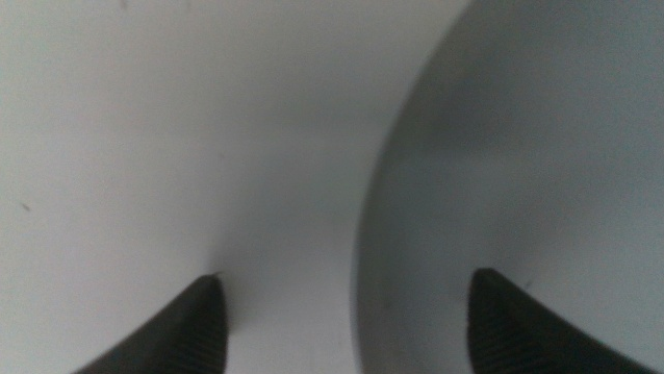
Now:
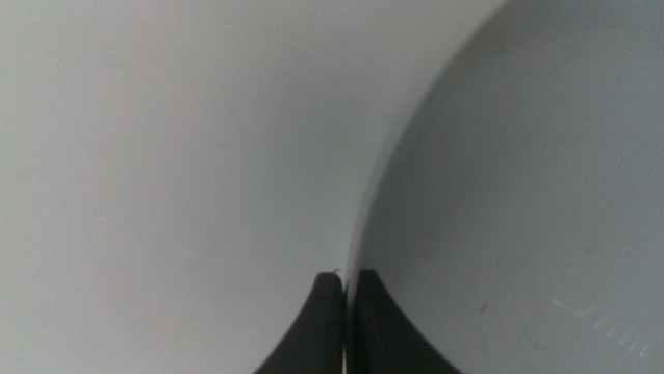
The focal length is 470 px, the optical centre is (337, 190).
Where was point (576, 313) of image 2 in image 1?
out of view
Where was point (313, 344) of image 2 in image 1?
on the gripper
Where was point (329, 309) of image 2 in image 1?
on the gripper
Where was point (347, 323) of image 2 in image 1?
on the gripper
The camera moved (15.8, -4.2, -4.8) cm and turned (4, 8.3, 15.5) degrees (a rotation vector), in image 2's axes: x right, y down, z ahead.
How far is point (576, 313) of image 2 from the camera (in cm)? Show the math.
Match in image 1: out of view, so can't triangulate
Estimated depth ≈ 16.5 cm
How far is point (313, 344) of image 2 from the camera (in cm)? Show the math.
Match in image 1: it moves with the camera, so can't triangulate
Estimated depth ≈ 8.3 cm
